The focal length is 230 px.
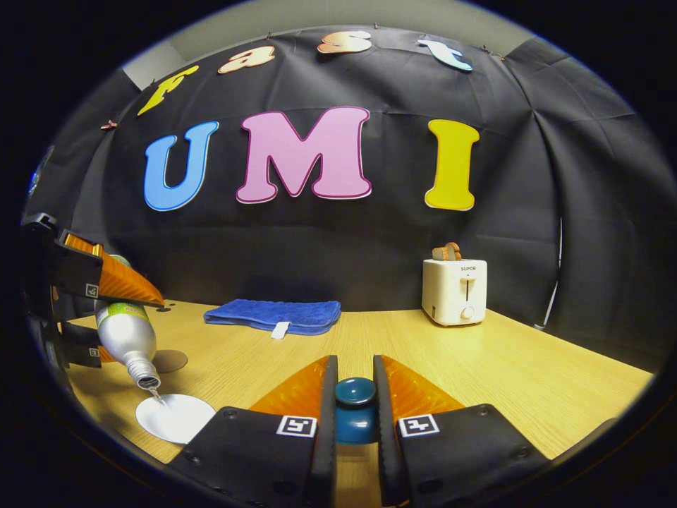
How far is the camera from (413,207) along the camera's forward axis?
0.586 meters

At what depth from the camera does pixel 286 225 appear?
1.996 ft

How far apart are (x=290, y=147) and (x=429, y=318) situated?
651mm

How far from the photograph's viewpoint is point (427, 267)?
22.98 inches

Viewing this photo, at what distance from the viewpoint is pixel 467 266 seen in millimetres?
417

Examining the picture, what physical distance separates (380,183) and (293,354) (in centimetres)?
50.9

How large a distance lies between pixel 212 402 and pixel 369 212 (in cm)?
58.2

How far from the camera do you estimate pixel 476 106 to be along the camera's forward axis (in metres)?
0.453

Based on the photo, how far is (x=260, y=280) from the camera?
651 mm

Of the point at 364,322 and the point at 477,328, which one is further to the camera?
the point at 364,322

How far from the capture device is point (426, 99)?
479 mm

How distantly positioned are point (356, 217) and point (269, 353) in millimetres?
435

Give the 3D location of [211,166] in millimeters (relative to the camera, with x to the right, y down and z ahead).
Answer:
(-382, -298, 550)

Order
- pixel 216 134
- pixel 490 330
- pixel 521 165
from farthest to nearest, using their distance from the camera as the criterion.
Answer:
pixel 216 134, pixel 521 165, pixel 490 330

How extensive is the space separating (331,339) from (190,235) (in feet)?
1.822

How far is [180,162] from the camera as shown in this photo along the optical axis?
533mm

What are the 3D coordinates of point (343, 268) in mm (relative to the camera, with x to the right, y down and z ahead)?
(13, 47, 639)

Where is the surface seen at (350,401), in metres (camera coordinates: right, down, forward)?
(0.004, 0.079, 0.085)

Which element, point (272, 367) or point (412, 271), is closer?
point (272, 367)

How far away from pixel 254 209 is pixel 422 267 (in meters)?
0.520

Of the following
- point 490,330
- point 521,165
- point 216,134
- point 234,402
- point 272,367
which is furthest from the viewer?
point 216,134

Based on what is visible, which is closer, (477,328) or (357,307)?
(477,328)

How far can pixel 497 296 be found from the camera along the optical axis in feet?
1.769
